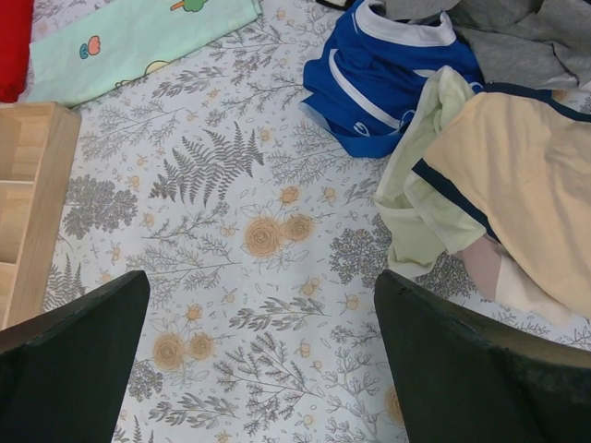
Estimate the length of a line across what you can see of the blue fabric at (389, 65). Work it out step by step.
Physical span ~ 14.9 cm
Endpoints: (314, 119), (450, 23)
Span in pixels = sqrt((450 - 314)**2 + (119 - 23)**2) = 166 px
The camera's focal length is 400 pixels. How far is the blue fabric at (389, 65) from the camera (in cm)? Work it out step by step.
Distance = focal length * physical span / span in pixels = 400 * 14.9 / 166 = 35.9 cm
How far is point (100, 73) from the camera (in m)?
0.56
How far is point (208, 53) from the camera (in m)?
0.52
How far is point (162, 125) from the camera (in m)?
0.53
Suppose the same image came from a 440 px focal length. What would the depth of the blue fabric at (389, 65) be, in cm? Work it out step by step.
Distance = focal length * physical span / span in pixels = 440 * 14.9 / 166 = 39.5 cm
